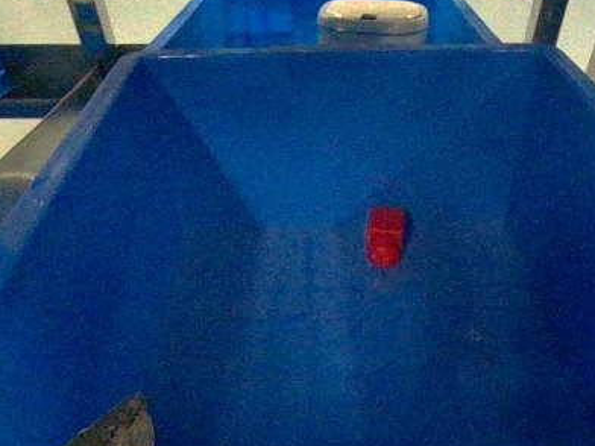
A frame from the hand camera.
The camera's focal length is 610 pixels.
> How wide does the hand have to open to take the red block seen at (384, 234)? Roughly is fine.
Best guess: 0.04 m.
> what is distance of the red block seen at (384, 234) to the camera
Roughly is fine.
Around 0.54 m.
